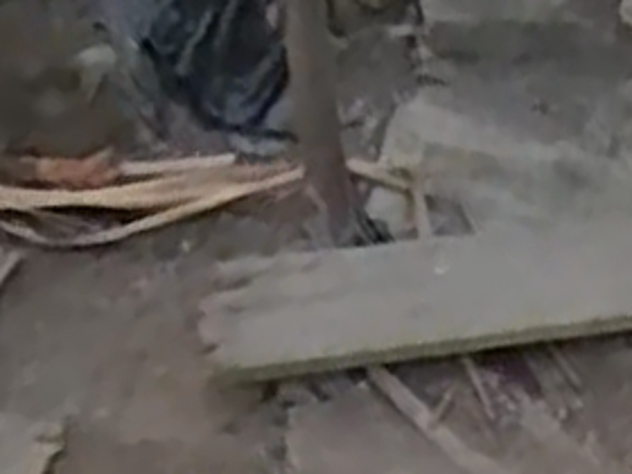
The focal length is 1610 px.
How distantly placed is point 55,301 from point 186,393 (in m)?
0.150

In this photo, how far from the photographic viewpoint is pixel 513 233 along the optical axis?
41.93 inches

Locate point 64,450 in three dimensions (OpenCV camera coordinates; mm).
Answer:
(-151, 129, 1017)

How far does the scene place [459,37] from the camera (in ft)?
3.960

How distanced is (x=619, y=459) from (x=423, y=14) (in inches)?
15.86

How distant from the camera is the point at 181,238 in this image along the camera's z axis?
1.150 metres

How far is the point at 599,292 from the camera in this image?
103.3cm

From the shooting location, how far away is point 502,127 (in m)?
1.114

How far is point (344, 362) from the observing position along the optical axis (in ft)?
3.372

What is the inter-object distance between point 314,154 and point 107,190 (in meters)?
0.187

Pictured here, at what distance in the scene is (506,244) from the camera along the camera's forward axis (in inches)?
41.77

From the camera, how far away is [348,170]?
1.086m

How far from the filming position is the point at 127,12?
4.215ft

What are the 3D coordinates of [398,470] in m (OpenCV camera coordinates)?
(0.051, 0.142, 0.992)

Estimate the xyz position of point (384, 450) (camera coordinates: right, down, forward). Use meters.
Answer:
(0.043, 0.131, 1.002)
